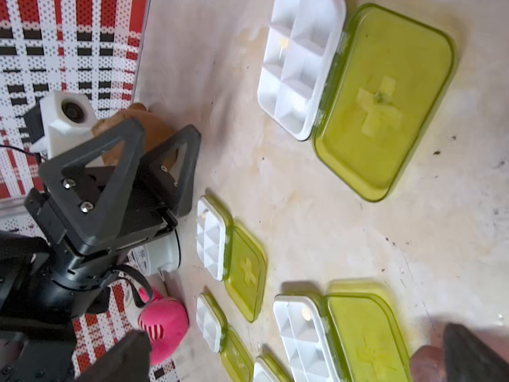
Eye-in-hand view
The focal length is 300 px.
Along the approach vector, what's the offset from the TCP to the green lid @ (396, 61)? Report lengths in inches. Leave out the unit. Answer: 4.8
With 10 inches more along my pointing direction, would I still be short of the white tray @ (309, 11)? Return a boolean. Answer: false
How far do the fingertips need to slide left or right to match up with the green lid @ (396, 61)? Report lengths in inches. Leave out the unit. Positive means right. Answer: 2.3
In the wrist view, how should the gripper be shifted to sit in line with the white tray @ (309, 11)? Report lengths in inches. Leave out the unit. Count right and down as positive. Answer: (0.4, -3.6)
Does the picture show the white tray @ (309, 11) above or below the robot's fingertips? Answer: above
